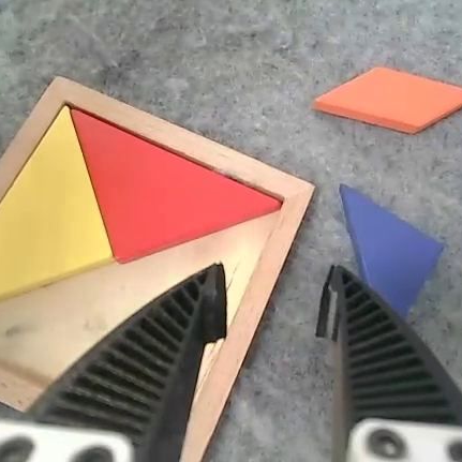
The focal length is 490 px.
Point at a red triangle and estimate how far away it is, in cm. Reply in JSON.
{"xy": [162, 202], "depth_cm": 19.8}
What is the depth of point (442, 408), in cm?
8.3
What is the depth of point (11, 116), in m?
0.217
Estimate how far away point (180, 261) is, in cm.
20.0
